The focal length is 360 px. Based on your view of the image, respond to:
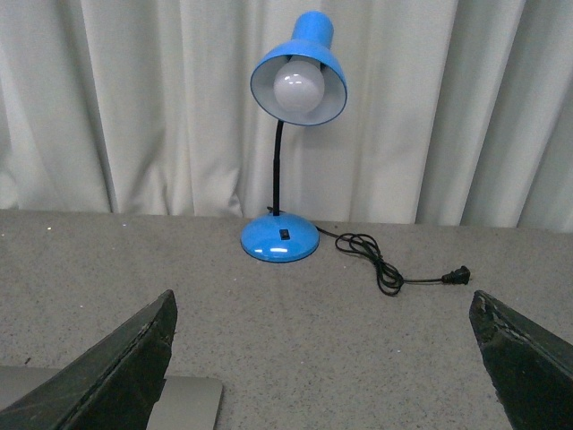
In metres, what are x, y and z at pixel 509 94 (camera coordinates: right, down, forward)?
(0.375, -0.211, 0.595)

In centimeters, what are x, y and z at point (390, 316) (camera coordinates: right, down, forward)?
(14.1, 13.2, 48.4)

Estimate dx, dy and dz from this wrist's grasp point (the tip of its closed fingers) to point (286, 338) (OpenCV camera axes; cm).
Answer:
(-0.9, 12.8, 35.2)

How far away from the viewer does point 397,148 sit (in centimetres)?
63.3

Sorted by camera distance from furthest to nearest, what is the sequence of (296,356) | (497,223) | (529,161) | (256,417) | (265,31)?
(497,223) → (529,161) → (265,31) → (296,356) → (256,417)

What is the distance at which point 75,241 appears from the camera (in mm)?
643

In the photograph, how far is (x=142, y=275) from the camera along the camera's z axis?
56.1 centimetres

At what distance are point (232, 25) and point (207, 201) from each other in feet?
1.021

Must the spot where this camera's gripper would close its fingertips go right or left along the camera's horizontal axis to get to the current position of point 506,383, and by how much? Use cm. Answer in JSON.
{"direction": "right", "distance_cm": 4.5}

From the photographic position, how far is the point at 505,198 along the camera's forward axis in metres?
0.671

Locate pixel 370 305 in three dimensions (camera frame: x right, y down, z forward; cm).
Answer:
(11.7, 12.2, 50.3)

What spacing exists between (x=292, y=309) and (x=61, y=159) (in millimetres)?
519

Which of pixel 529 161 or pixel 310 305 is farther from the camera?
pixel 529 161

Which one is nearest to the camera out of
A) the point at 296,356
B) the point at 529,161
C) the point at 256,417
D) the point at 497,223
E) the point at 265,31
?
the point at 256,417

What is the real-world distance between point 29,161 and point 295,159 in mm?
498

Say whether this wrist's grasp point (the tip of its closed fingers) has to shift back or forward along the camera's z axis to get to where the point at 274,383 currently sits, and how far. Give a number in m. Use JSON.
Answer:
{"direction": "forward", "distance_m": 0.295}

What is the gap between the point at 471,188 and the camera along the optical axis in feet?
2.251

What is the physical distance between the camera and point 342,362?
420 millimetres

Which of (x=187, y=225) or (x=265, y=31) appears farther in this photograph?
(x=187, y=225)

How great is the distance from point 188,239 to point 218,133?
19.9 cm

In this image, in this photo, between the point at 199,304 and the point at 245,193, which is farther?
the point at 245,193

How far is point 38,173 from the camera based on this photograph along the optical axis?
678mm

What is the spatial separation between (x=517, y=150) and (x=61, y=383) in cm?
73.4

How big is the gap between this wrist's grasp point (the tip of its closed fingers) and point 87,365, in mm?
57

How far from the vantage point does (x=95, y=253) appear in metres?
0.611

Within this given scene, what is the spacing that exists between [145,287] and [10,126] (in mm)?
401

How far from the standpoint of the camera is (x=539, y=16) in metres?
0.536
